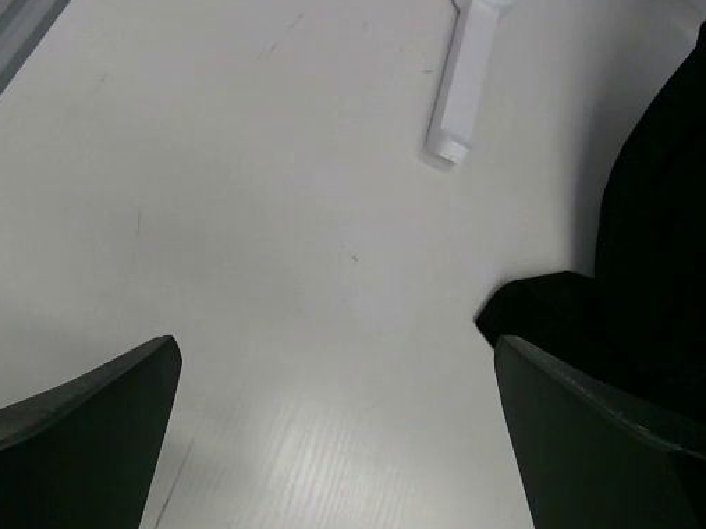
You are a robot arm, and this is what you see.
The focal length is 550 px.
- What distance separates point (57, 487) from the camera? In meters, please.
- 0.085 m
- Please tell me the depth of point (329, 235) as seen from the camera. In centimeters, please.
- 39.9 cm
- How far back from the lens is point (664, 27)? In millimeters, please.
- 587 mm
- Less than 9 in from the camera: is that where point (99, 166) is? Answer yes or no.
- No
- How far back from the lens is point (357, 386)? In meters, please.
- 0.376 m
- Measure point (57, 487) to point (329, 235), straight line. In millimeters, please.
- 321 mm
